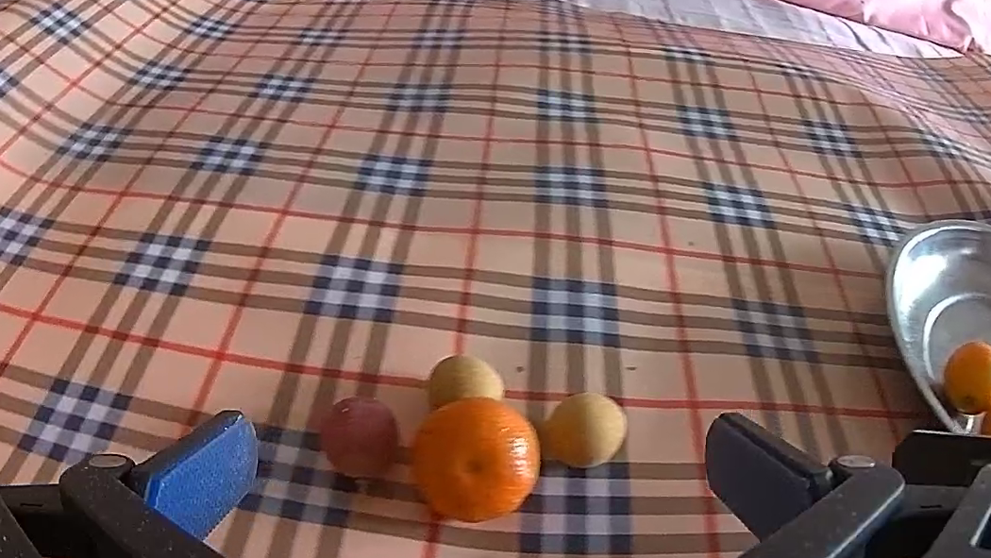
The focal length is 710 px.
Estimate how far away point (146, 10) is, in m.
0.52
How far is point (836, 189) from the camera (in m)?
0.42
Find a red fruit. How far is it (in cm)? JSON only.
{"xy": [360, 429], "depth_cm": 23.6}
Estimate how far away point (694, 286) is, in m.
0.34
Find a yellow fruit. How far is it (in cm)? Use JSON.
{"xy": [584, 429], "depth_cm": 24.4}
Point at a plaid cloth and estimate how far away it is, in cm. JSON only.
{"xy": [176, 186], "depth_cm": 36.5}
